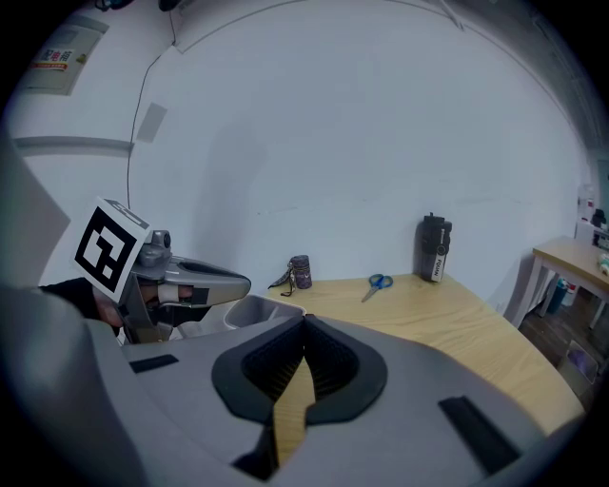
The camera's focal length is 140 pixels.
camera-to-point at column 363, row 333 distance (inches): 3.0
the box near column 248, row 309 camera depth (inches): 9.4
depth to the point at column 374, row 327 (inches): 9.7
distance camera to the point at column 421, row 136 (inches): 11.8
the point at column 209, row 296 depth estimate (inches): 5.0
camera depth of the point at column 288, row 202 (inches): 16.5
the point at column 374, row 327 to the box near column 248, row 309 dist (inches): 9.6
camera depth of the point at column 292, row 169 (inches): 15.4
